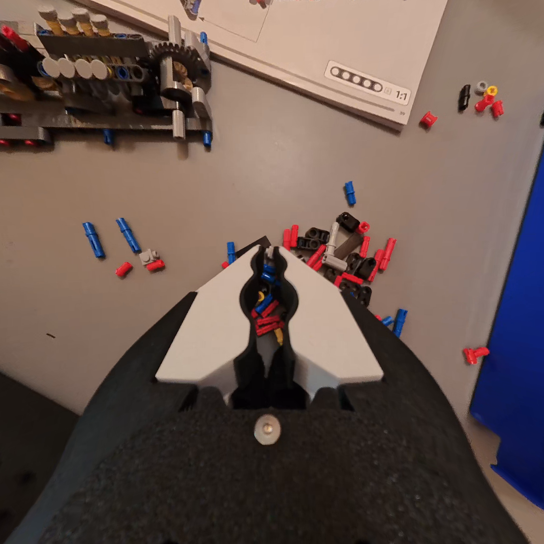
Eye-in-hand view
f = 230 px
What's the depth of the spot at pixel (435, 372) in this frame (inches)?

6.5

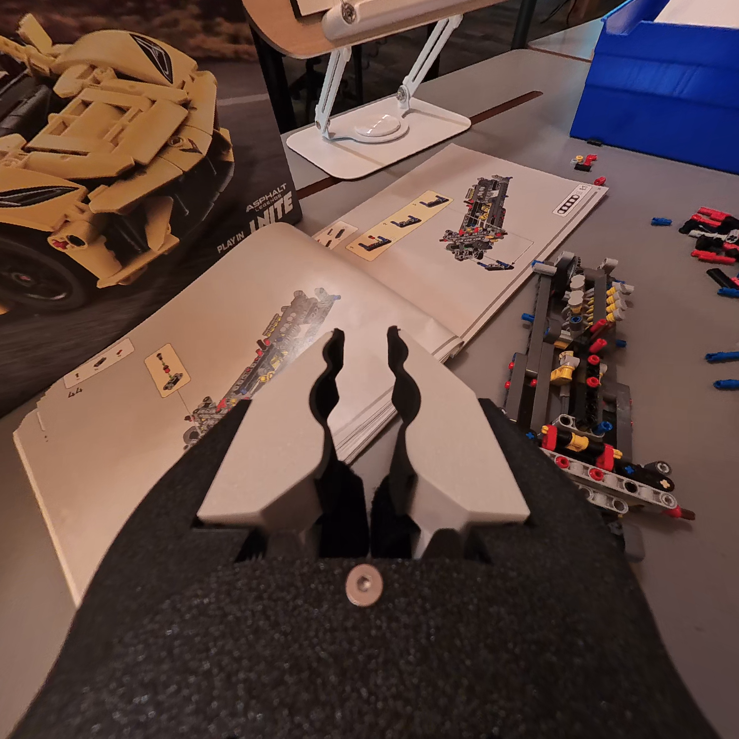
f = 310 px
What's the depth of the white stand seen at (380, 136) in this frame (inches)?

16.3

